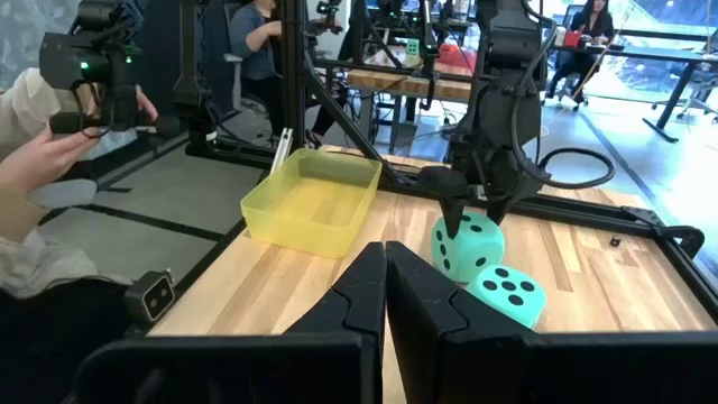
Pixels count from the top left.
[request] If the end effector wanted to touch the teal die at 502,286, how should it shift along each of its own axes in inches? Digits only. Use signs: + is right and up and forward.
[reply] [6, -8, 11]
